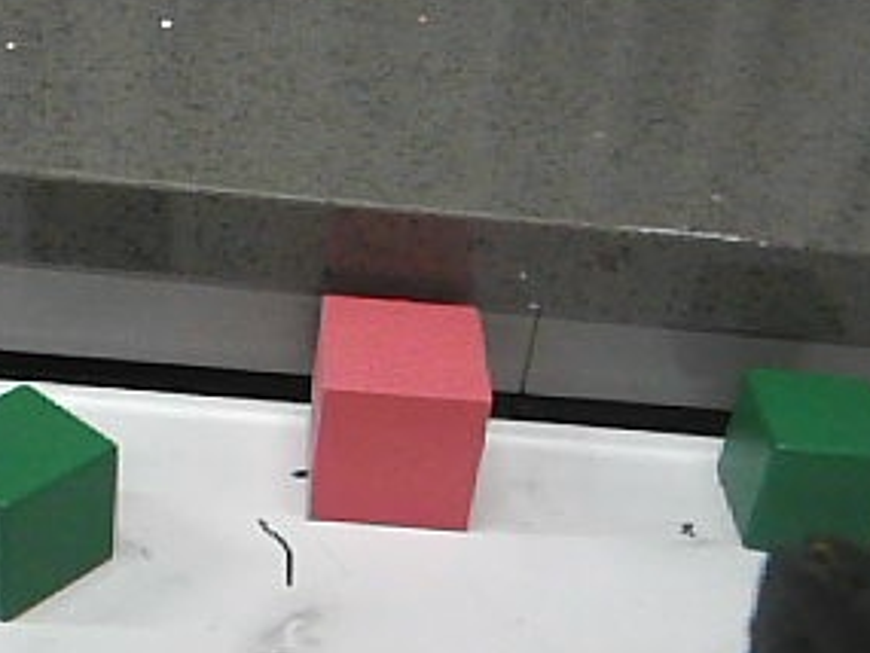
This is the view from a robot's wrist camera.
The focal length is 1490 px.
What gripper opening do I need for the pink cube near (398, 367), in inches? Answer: 2.3 inches
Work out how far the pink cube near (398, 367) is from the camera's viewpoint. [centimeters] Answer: 52.2 centimeters
